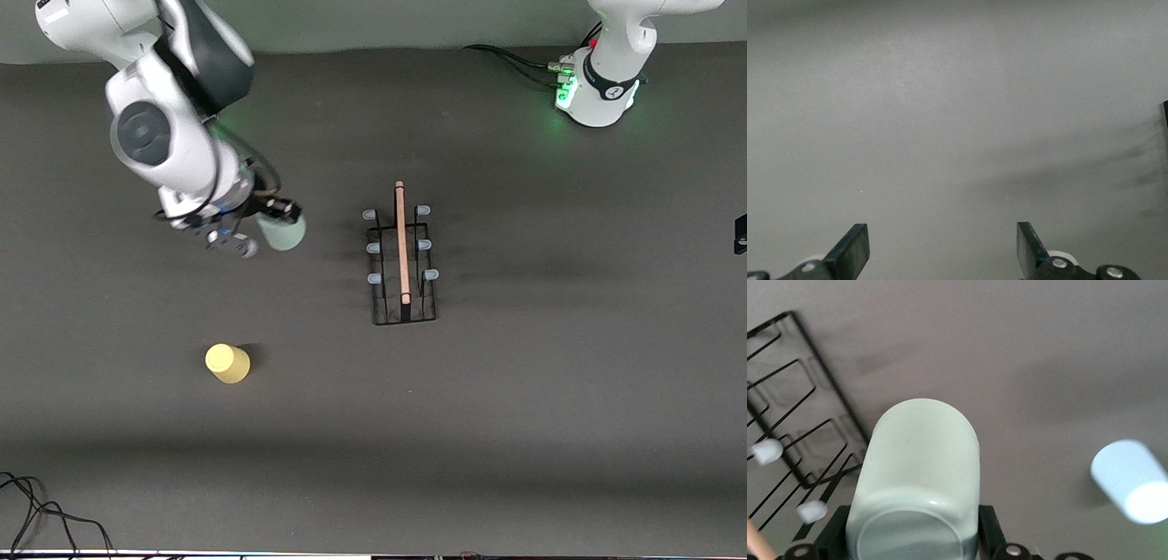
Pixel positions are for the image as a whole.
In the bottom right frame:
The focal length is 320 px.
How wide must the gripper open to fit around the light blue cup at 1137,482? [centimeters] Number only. 7.3
